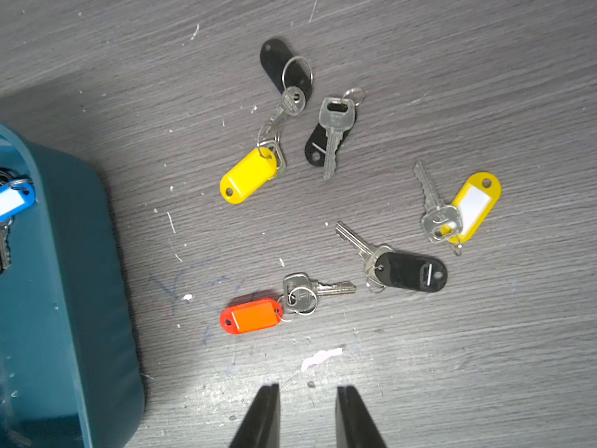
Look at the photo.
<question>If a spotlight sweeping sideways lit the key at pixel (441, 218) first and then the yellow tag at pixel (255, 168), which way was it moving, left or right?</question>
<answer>left</answer>
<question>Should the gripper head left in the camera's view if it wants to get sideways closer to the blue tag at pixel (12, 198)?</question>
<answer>yes</answer>
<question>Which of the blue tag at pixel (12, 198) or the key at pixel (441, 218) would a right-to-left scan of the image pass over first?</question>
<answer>the key</answer>
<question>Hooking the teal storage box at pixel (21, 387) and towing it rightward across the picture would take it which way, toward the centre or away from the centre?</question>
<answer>toward the centre</answer>
